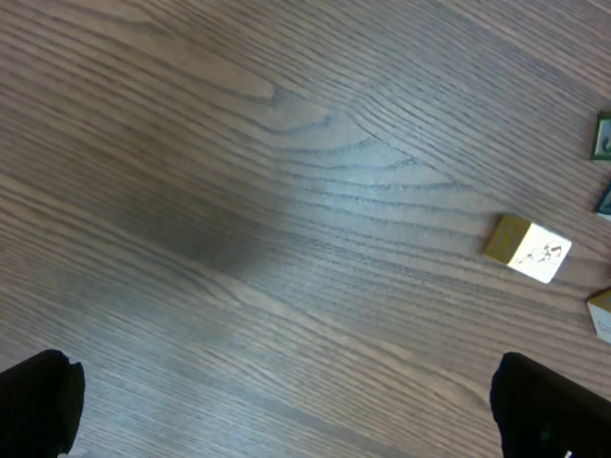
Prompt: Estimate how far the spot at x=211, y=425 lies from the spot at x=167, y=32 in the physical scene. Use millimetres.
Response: 265

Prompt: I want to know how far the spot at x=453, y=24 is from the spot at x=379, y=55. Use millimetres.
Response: 49

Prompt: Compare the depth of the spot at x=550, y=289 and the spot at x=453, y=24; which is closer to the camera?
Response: spot at x=453, y=24

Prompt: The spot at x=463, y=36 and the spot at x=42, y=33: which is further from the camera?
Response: spot at x=463, y=36

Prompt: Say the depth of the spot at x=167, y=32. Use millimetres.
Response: 240

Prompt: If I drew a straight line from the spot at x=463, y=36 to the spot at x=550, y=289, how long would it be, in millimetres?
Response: 184

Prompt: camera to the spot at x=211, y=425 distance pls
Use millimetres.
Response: 292

